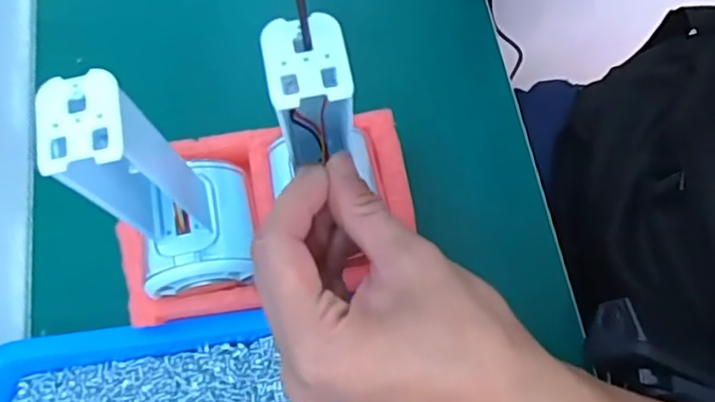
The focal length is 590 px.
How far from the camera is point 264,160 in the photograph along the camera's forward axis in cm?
30.7

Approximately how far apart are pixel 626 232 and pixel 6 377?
36.2 centimetres

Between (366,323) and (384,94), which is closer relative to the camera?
(366,323)

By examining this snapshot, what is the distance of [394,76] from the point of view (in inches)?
17.34

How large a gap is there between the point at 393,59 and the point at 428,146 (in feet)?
0.237

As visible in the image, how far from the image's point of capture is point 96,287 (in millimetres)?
352

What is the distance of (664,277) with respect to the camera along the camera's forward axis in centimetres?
35.8

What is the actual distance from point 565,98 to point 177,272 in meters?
0.399

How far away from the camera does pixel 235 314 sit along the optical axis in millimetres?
296

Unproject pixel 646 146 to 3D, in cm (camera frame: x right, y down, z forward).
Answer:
(18.8, -3.5, 38.4)

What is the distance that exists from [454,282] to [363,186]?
0.050 meters

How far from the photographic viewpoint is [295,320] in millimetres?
185

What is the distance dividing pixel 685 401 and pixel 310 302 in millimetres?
156

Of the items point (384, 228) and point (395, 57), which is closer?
point (384, 228)

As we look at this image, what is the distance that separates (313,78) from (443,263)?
0.250 feet

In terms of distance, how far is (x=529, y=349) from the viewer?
199 millimetres

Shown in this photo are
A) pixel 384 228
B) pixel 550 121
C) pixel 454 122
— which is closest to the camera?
pixel 384 228

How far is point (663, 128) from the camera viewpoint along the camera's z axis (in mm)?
376

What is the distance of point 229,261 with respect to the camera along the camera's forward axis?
266 millimetres

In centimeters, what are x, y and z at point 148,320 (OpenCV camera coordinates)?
(-10.0, 5.7, 28.2)

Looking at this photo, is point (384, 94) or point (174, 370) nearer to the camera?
point (174, 370)

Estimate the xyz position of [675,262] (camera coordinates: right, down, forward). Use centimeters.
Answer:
(19.2, 3.7, 35.6)

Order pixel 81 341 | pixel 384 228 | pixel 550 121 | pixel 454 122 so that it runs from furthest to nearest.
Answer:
pixel 550 121 > pixel 454 122 > pixel 81 341 > pixel 384 228
